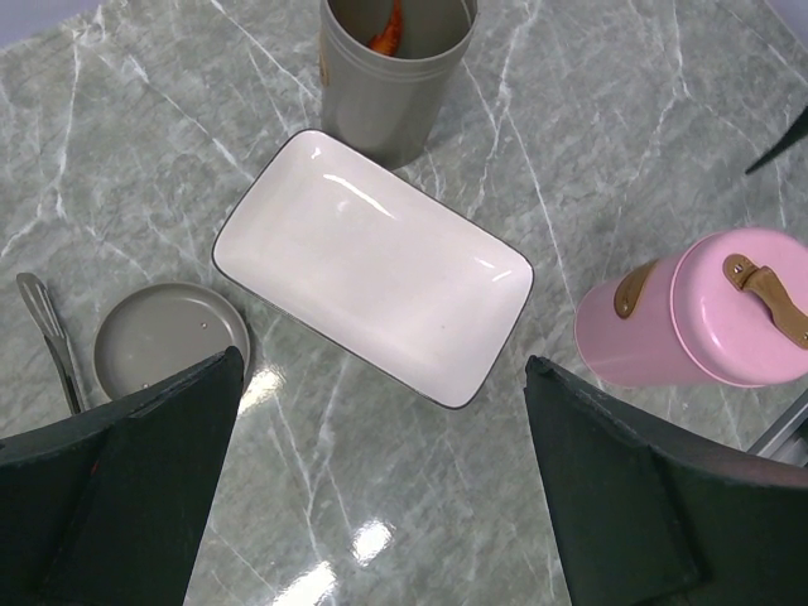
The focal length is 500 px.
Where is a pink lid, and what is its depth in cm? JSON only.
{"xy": [725, 327], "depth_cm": 31.3}
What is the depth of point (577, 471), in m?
0.105
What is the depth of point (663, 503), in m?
0.070
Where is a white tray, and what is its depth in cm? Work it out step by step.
Position in the image: (337, 243)
Endpoints: (248, 189), (504, 342)
Span in the image = sqrt((504 - 248)^2 + (342 - 189)^2) = 298 px
Actual span ≈ 25.2 cm
Distance from the camera = focal length * actual span / span in the image = 500 * 25.2 / 298 = 42.3 cm
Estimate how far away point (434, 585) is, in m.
0.408
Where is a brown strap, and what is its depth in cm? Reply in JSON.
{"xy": [750, 278], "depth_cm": 31.1}
